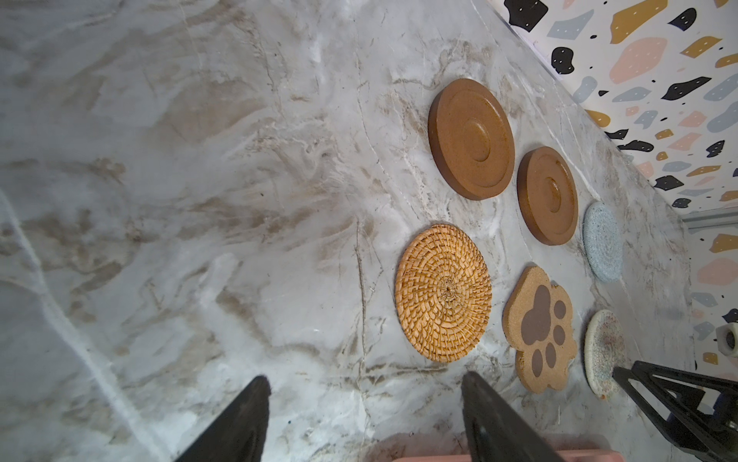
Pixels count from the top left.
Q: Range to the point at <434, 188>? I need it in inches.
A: That's 9.0 in.
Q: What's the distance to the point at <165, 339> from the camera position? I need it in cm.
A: It's 13.2 cm away.
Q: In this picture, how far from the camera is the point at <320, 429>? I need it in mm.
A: Its depth is about 164 mm.
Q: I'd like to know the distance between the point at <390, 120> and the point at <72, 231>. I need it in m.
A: About 0.203 m.
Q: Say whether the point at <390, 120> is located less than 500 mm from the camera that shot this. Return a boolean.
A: true
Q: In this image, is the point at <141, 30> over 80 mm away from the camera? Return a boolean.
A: true
